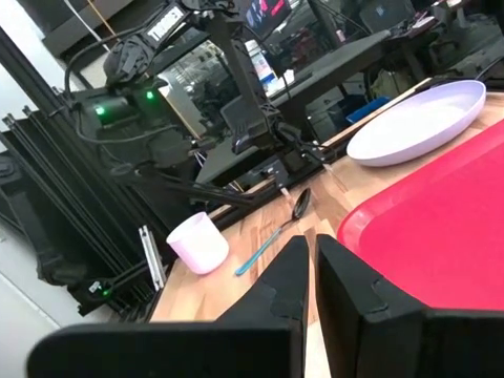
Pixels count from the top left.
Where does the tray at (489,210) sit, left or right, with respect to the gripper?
That's right.

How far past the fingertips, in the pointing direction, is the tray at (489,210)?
About 232mm.

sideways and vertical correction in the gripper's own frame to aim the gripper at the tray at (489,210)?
It's 215mm right and 91mm down.

